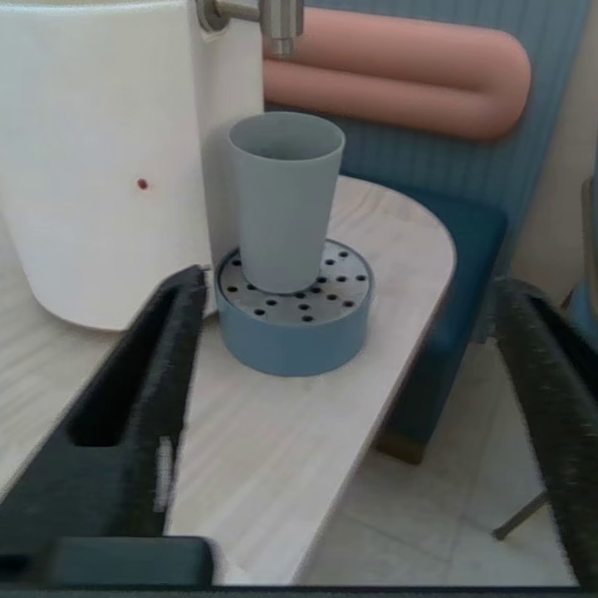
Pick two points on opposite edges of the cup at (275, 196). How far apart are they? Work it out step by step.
Physical span ≈ 12.7 cm
Endpoints: (257, 287), (292, 112)
Span in the image = √((292 − 257)² + (287 − 112)²) = 178 px
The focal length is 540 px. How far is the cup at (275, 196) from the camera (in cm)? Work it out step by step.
Depth = focal length × physical span ÷ span in the image = 540 × 12.7 ÷ 178 = 38.5 cm
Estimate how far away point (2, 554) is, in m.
0.07
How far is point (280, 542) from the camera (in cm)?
30.7
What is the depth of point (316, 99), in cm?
124.8
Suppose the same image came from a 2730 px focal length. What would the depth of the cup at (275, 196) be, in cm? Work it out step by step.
Depth = focal length × physical span ÷ span in the image = 2730 × 12.7 ÷ 178 = 194.8 cm
